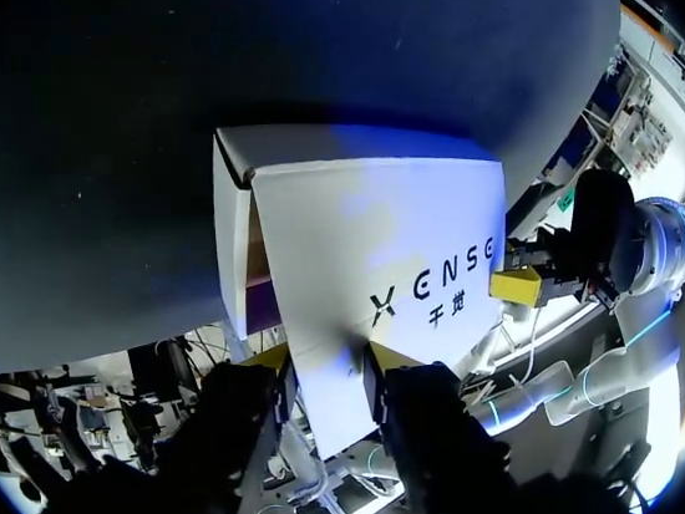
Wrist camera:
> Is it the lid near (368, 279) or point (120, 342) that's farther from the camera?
point (120, 342)
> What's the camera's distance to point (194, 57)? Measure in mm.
60 millimeters
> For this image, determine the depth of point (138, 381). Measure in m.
0.953 meters
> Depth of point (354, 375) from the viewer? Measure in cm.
13.3 centimeters
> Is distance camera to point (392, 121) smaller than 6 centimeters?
no
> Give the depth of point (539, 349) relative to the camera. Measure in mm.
3726 millimeters
